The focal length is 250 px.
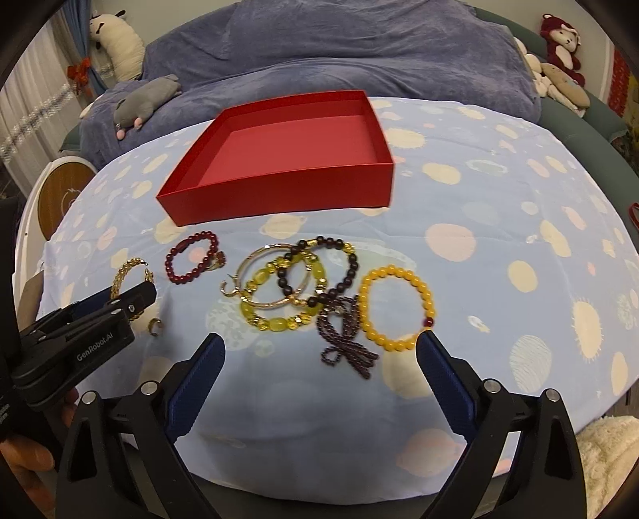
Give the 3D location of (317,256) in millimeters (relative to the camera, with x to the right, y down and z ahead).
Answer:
(-3, -10, 200)

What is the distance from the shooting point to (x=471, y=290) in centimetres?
17.2

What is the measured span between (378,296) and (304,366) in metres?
0.074

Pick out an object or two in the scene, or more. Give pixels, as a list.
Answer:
- orange bead bracelet [395, 305]

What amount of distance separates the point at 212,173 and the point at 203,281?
18.1 centimetres

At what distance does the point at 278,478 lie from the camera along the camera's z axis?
11.6cm

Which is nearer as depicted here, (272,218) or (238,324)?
(238,324)

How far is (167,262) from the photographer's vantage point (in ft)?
0.728

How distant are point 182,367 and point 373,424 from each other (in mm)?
117

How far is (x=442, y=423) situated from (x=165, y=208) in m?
0.316

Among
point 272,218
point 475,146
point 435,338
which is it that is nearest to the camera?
point 435,338

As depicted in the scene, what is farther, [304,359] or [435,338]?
[304,359]

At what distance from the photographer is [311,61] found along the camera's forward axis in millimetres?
818

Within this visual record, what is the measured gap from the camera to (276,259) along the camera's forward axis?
0.204m

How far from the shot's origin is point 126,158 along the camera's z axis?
1.503 feet

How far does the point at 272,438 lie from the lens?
0.132 metres

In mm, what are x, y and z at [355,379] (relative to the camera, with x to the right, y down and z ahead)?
(23, 73, 149)

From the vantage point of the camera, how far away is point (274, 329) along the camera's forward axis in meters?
0.174
